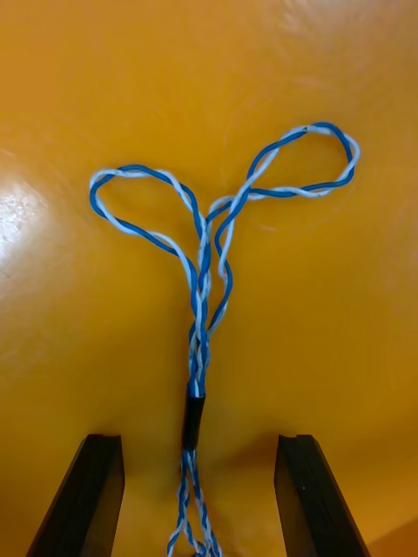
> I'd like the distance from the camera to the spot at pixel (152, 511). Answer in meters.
0.11 m
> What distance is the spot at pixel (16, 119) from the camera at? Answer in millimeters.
70 mm
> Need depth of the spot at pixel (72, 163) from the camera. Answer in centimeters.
7 cm
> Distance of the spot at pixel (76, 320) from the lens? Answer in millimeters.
86 mm
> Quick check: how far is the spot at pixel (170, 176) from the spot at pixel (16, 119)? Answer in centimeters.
3 cm
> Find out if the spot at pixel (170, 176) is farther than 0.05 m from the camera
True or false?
true
